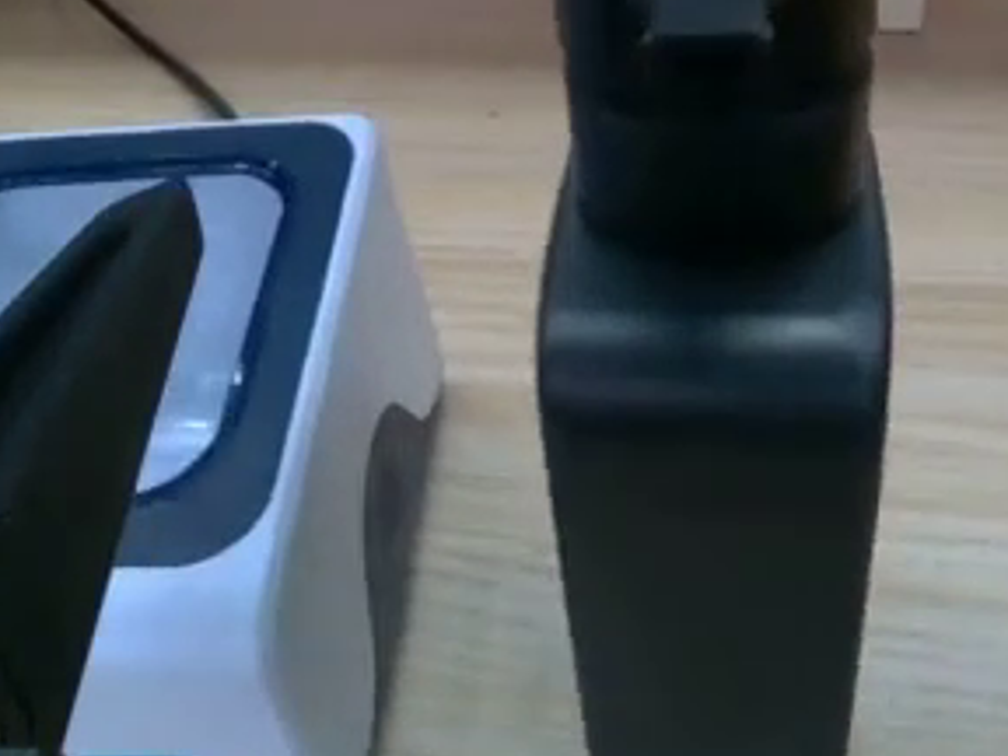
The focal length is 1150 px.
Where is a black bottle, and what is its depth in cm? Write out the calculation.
Position in the image: (715, 288)
Endpoints: (540, 330), (887, 330)
Size in the image = 887 - 540 = 347 px
Physical size: about 3.3 cm
Distance from the camera = focal length * physical size / size in the image = 1150 * 3.3 / 347 = 10.9 cm
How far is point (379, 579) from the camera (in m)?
0.192
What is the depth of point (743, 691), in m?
0.139
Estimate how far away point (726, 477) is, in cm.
11.3
